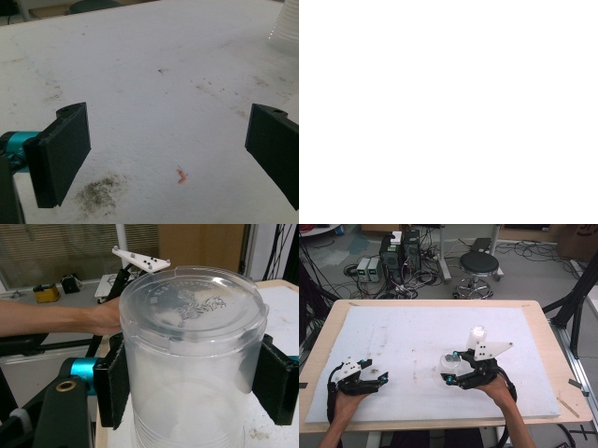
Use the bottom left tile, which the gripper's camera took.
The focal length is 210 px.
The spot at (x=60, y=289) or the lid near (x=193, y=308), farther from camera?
Farther: the spot at (x=60, y=289)
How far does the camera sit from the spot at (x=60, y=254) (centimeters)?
The depth is 240.2 cm.
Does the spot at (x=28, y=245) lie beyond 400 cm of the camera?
No.
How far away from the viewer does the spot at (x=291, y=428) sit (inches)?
About 9.1 in from the camera.
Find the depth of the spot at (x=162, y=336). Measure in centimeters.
Around 6.6 cm.
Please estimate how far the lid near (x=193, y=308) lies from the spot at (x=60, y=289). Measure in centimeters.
About 278.6 cm.
